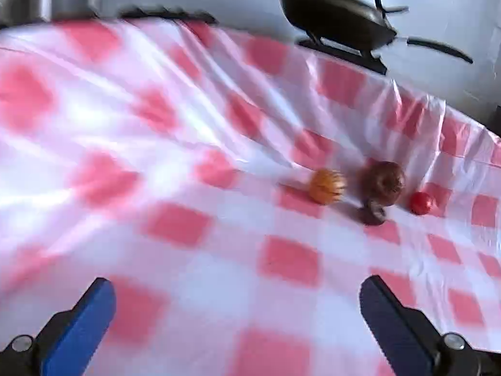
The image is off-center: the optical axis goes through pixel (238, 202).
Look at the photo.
Prompt: From the gripper camera's point of view, where exactly is the black wok? Please answer with x, y, z in millimetres using the axes x right, y down, z forward.
Response: (211, -379, 521)

